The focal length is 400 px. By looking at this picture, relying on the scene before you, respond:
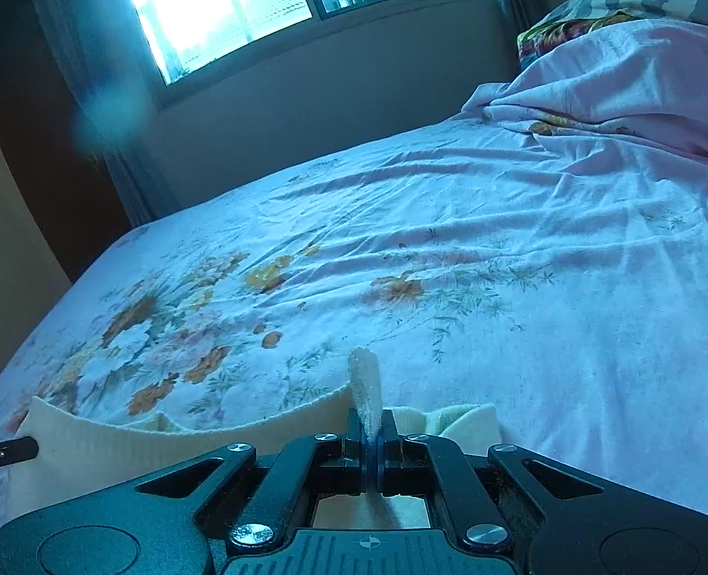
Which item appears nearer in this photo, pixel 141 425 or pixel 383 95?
pixel 141 425

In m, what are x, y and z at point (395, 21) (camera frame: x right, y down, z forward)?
(0.155, -1.106, 1.371)

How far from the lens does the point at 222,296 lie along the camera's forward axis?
1.604 feet

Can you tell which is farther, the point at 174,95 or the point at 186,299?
the point at 174,95

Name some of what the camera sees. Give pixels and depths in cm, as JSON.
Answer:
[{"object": "rumpled pink blanket", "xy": [647, 94], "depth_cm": 36.1}, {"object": "sweater", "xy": [167, 443], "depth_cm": 15.5}]

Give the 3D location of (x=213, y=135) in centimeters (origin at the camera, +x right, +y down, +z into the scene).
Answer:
(-64.8, -71.0, 167.2)

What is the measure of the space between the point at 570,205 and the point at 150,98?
1.934 metres

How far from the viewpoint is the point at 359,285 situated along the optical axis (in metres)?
0.392

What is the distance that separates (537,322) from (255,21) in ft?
6.324

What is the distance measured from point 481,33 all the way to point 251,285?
4.890 ft

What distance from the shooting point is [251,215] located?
76.9 cm

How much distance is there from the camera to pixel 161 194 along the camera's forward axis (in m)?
1.788

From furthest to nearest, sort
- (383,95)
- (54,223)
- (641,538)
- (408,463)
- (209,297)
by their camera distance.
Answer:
(54,223), (383,95), (209,297), (408,463), (641,538)

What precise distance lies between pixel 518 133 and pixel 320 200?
15.04 inches

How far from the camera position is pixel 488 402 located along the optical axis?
223 mm

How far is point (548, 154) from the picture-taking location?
1.679 feet

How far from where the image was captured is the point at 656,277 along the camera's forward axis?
0.818 ft

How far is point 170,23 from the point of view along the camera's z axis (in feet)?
5.045
